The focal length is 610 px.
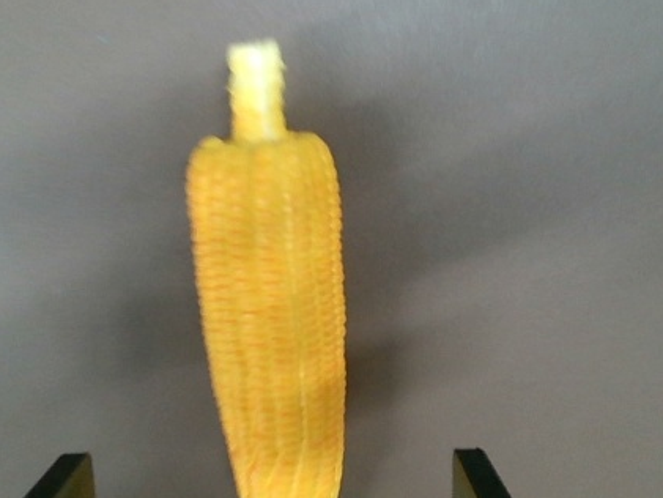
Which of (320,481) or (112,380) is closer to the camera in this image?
(320,481)

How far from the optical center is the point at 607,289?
0.241 metres

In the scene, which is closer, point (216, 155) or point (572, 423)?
point (216, 155)

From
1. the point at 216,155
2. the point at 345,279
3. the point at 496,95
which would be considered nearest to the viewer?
the point at 216,155

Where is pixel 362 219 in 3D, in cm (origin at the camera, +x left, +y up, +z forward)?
(-1.2, 1.1, 23.4)

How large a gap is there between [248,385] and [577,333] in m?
0.132

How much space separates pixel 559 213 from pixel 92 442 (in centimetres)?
21.7

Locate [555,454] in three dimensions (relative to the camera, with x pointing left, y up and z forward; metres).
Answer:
(-0.095, -0.088, 0.264)

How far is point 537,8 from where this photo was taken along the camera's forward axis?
0.210 m

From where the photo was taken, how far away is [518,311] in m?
0.244

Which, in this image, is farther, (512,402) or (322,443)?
(512,402)

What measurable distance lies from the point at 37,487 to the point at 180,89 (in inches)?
5.61

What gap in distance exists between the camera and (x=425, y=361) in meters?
0.251

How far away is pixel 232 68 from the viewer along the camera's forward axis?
0.201m

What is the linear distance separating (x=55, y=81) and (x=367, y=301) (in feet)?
0.473

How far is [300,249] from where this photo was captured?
0.201 meters

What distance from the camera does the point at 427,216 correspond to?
233 millimetres

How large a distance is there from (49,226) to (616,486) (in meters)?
0.262

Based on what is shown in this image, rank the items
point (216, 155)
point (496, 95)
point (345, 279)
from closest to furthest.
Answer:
1. point (216, 155)
2. point (496, 95)
3. point (345, 279)

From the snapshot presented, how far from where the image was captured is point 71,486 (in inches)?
5.28

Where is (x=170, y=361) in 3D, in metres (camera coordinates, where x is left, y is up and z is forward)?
(0.067, -0.047, 0.253)

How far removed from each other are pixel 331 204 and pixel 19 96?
123mm

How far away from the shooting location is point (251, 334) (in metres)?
0.208
